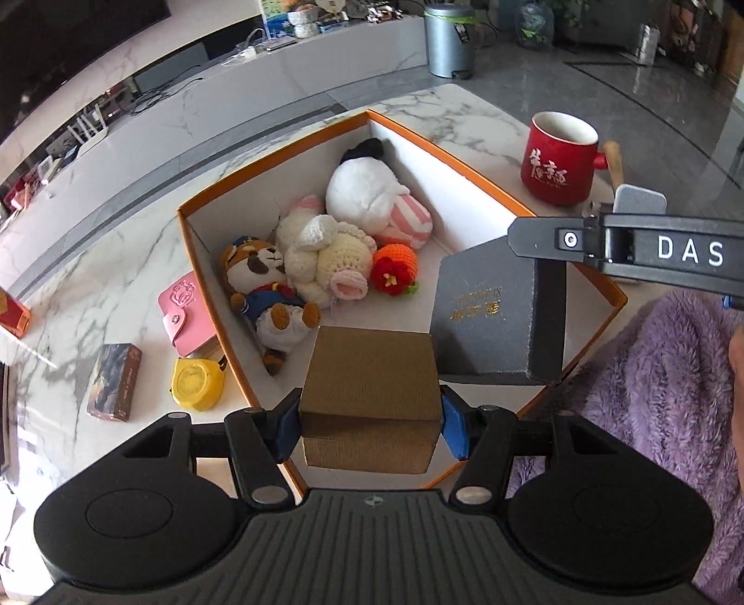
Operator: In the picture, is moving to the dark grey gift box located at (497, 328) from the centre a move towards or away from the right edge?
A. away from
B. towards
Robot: B.
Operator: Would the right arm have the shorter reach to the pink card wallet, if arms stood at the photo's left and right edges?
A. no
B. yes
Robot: A.
